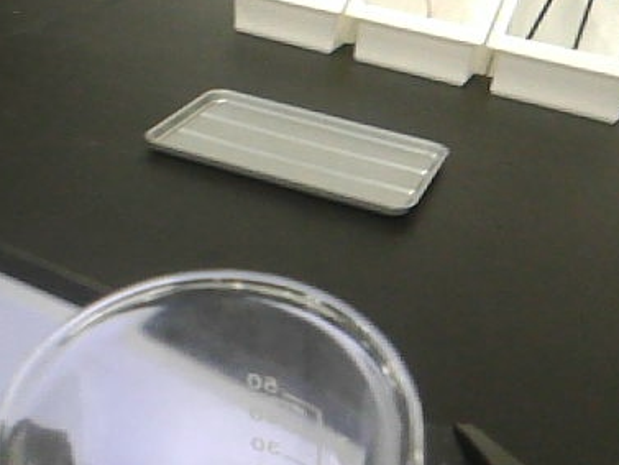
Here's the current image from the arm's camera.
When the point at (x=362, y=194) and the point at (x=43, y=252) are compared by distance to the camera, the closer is the point at (x=43, y=252).
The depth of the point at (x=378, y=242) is sixty-one centimetres.
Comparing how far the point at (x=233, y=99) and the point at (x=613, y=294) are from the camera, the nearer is the point at (x=613, y=294).
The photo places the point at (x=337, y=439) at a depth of twelve centimetres.
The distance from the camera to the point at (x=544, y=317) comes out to fifty-five centimetres.
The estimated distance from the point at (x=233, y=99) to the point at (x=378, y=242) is twenty-seven centimetres.
